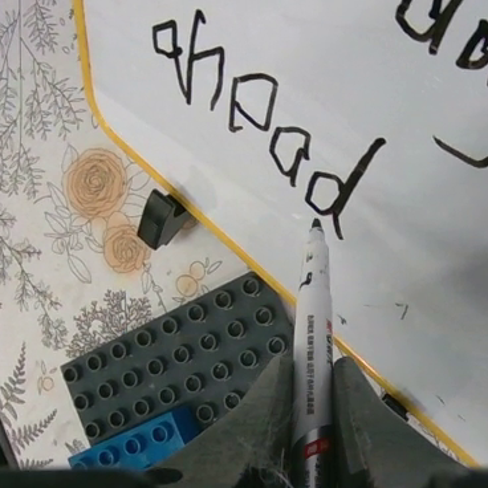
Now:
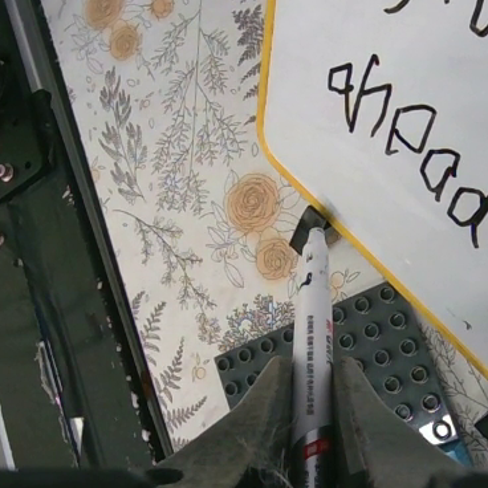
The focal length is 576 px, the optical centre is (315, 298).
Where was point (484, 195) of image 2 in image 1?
[342, 181]
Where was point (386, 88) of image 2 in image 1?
[218, 52]
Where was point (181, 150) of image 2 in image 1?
[7, 121]
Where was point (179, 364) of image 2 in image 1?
[22, 374]
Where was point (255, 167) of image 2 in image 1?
[96, 141]
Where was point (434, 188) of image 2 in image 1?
[287, 172]
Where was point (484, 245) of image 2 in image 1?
[349, 237]
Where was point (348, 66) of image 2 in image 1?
[171, 24]
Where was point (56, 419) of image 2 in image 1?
out of view
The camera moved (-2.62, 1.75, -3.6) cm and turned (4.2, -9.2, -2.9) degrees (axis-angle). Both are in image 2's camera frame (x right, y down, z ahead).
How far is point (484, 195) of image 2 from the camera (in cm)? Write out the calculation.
In image 1: (342, 181)
Lens distortion: small
Without the rotation = (342, 181) rotated by (-4.2, 9.2, 2.9) degrees = (440, 226)
Disparity in x = 440 - 484 = -44 px
Pixels from centre = 440 - 315 = 125 px
Depth = (focal length * move right - pixels from centre * move ahead) / disparity = (576 * (-2.62) - 125 * (-3.6)) / (-44) = (-1509.12 - (-450)) / (-44) = -1059.12 / (-44) = 24.1 cm
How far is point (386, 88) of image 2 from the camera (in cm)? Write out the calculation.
In image 1: (218, 52)
Lens distortion: small
Without the rotation = (218, 52) rotated by (-4.2, 9.2, 2.9) degrees = (324, 101)
Disparity in x = 324 - 386 = -62 px
Pixels from centre = 324 - 315 = 9 px
Depth = (focal length * move right - pixels from centre * move ahead) / disparity = (576 * (-2.62) - 9 * (-3.6)) / (-62) = (-1509.12 - (-32.4)) / (-62) = -1476.72 / (-62) = 23.8 cm
